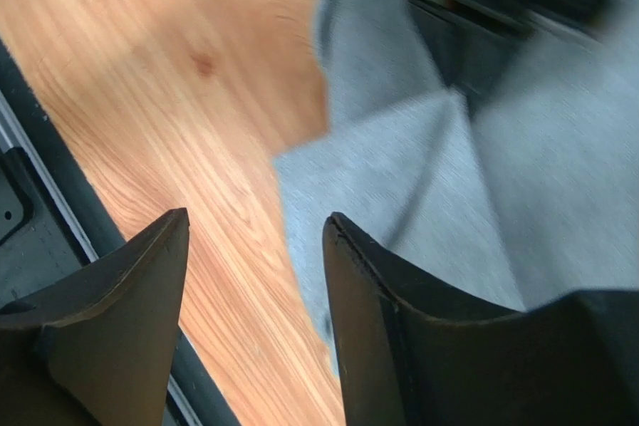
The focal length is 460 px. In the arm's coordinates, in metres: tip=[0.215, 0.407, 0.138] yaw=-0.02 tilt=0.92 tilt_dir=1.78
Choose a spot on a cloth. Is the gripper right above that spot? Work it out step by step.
Cloth: pixel (496, 195)
Where the gripper would land: (317, 199)
Offset right in the image ≈ 0.093 m
Offset up in the image ≈ 0.003 m
Image right, in the arm's axes = (cos(yaw), sin(yaw)) = (cos(-0.02), sin(-0.02)) = (1.000, -0.020)
Image up, in the arm's axes = (-sin(yaw), cos(yaw)) = (0.020, 1.000)
Move = offset right · image right + offset up · image up = 0.093 · (1.000, -0.020) + 0.003 · (0.020, 1.000) = (0.093, 0.001) m
Goal = tip + move = (0.215, 0.407) + (0.093, 0.001) = (0.308, 0.408) m
Length of the move = √(0.093² + 0.001²) = 0.093 m
Lined up (within 0.02 m)? 0.093 ≥ 0.02, so no
